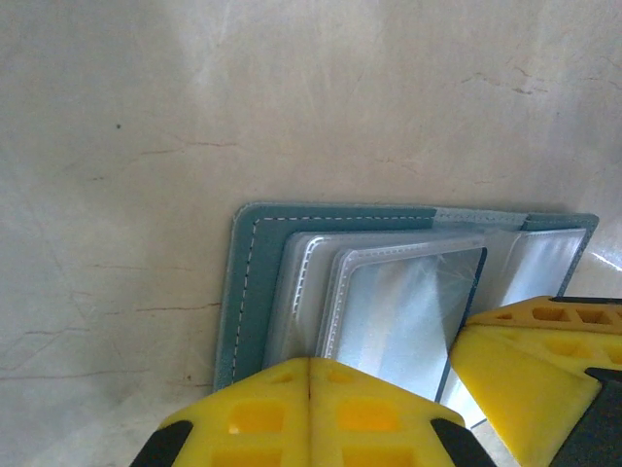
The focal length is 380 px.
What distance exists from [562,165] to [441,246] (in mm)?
72

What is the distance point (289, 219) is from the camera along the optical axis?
8.1 cm

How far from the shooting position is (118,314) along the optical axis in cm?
7.2

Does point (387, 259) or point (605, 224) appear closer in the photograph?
point (387, 259)

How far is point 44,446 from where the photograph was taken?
0.247 feet

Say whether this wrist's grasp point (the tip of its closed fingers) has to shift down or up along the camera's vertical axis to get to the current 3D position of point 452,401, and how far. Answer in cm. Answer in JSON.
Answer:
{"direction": "down", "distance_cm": 2.7}

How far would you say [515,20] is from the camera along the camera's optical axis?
0.311 ft

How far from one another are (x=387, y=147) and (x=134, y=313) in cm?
6.6

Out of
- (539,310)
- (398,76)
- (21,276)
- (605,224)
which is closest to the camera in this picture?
(21,276)

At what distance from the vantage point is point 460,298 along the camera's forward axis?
12.0 centimetres

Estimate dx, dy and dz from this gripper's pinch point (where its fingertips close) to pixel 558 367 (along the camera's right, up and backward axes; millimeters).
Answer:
(64, 1, -3)

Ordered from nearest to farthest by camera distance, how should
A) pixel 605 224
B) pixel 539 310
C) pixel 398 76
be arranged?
pixel 398 76 < pixel 539 310 < pixel 605 224

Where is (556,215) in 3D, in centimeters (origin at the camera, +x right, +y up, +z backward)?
(9.6, 0.7, -14.5)

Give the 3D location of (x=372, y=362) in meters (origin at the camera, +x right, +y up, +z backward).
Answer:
(0.019, -0.036, -0.107)

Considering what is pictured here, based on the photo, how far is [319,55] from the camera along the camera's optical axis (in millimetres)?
72

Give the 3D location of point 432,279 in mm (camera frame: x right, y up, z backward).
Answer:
(36, -13, -108)

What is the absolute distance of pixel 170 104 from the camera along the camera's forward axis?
0.062 m

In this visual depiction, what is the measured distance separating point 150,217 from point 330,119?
0.040 meters

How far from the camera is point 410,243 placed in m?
0.097

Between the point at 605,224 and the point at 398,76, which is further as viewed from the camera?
the point at 605,224

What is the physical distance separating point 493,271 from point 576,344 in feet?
0.102

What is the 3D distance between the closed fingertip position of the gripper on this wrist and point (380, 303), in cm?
2.6

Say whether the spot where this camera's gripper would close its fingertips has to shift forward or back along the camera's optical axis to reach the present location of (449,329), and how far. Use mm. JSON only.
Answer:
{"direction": "forward", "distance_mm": 30}

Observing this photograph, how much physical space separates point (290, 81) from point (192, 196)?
2.8 cm

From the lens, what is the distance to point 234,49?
6.3 cm

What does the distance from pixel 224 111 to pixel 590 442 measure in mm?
115
